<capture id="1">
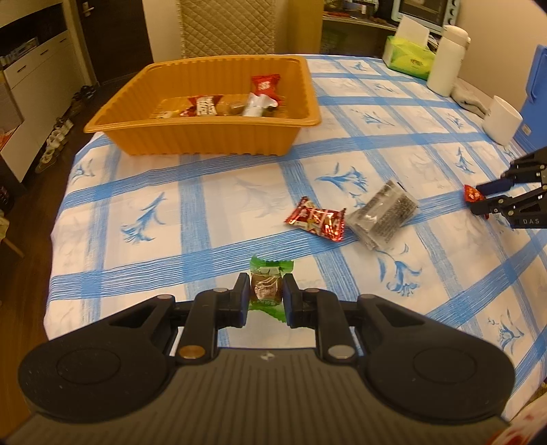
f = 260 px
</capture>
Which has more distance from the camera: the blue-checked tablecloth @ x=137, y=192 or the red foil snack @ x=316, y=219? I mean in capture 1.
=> The farther one is the blue-checked tablecloth.
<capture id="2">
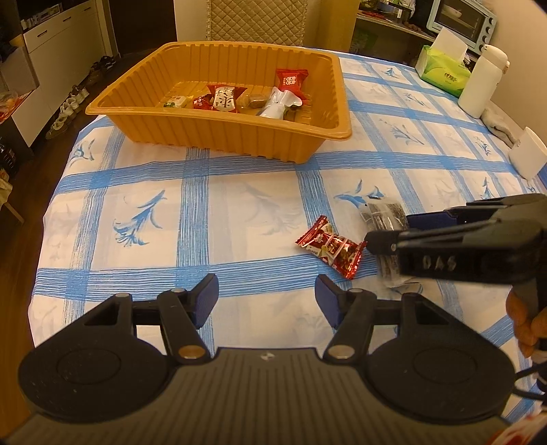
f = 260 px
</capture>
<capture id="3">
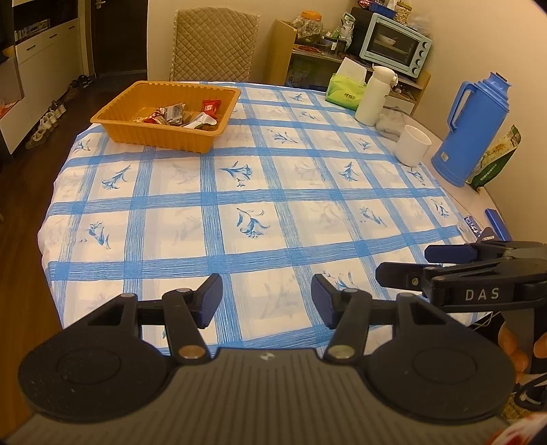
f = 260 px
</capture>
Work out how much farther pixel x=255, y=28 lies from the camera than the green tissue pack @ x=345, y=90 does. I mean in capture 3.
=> Approximately 34.4 centimeters.
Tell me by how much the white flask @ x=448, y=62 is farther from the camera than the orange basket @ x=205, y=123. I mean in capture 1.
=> 16.0 centimeters, approximately.
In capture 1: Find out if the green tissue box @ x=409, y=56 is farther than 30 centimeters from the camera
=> Yes
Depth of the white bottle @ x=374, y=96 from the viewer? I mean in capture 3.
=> It's about 61.4 centimeters away.
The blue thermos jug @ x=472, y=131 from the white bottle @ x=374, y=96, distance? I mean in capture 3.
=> ~29.7 centimeters
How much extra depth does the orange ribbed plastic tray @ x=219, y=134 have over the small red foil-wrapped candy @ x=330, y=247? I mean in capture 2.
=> Depth difference is 3.6 centimeters.
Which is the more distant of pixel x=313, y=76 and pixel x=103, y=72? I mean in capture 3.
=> Pixel x=103, y=72 is further away.
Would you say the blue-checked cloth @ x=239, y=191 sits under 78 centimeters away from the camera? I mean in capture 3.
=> Yes
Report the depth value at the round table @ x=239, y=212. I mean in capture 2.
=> That's 22.5 centimeters.
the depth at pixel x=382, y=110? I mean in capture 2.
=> About 34.9 centimeters.
